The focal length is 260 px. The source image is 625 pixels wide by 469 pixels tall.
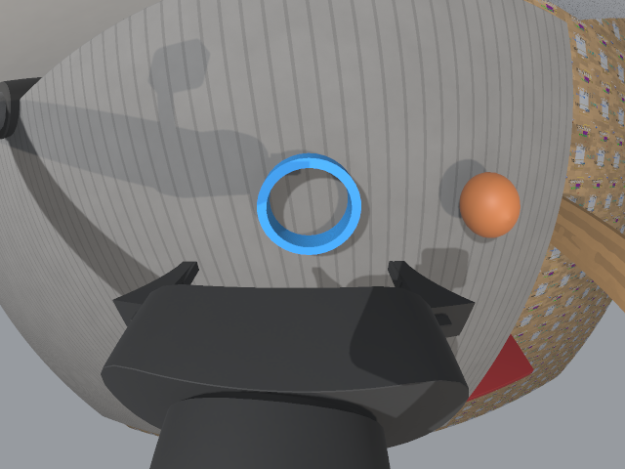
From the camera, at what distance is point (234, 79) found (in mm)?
190

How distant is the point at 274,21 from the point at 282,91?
0.220ft

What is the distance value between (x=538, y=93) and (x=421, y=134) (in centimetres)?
17.9

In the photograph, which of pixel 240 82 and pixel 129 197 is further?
pixel 129 197

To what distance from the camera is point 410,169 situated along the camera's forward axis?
233 millimetres

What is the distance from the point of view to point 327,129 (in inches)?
8.45

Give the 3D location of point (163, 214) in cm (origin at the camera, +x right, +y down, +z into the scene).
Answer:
(-16.2, -2.2, 24.7)

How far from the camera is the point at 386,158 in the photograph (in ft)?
0.748

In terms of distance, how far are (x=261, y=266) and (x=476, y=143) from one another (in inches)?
10.62

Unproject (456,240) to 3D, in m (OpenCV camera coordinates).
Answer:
(0.172, 0.008, 0.273)

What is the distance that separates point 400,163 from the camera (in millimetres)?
230

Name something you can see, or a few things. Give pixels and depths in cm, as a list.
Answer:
- ball [489, 204]: 19.0 cm

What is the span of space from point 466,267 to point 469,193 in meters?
0.128

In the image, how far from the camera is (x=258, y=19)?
0.536 ft

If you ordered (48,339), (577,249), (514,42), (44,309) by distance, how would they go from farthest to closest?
(577,249) > (48,339) > (44,309) > (514,42)

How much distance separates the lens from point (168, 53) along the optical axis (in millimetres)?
170

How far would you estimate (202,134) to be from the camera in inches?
8.31

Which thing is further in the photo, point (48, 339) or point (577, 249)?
point (577, 249)
